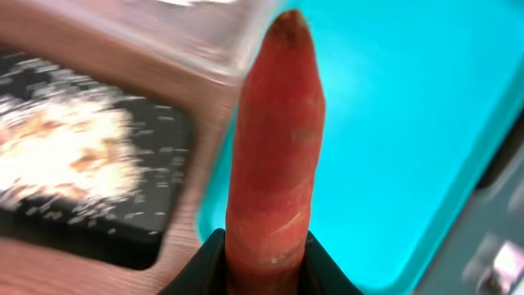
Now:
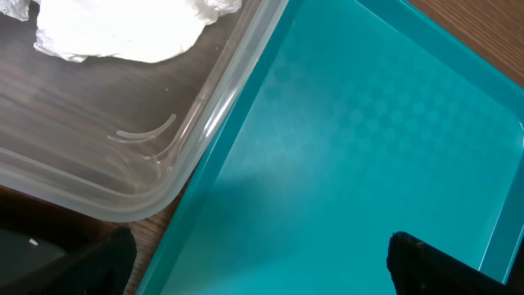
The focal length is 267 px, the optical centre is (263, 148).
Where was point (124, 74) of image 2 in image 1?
[208, 12]
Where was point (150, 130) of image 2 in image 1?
[226, 49]
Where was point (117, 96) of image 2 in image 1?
[205, 27]
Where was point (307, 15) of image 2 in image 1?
out of view
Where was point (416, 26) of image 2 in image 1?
out of view
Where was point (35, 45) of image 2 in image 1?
out of view
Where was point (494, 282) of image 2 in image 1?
on the gripper
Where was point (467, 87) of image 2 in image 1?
out of view
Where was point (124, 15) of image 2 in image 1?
out of view
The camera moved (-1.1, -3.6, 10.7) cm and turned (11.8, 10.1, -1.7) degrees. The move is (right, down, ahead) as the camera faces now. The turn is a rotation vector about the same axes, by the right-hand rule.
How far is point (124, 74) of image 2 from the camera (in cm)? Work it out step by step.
In image 1: (208, 12)
Lens distortion: small
With the camera's turn undone = (208, 12) rotated by (-11.8, -10.1, 1.7) degrees = (166, 69)
Shift in x = 166 - 124 = 42 px
Pixels from centre = 166 - 263 = -97 px
Depth = (focal length * move right - pixels from centre * move ahead) / shift = (267 * (-1.1) - (-97) * 10.7) / 42 = (-293.7 - (-1037.9)) / 42 = 744.2 / 42 = 17.7 cm
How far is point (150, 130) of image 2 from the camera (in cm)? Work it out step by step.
In image 1: (226, 49)
Lens distortion: small
With the camera's turn undone = (226, 49) rotated by (-11.8, -10.1, 1.7) degrees = (182, 104)
Shift in x = 182 - 150 = 32 px
Pixels from centre = 182 - 263 = -81 px
Depth = (focal length * move right - pixels from centre * move ahead) / shift = (267 * (-1.1) - (-81) * 10.7) / 32 = (-293.7 - (-866.7)) / 32 = 573 / 32 = 17.9 cm
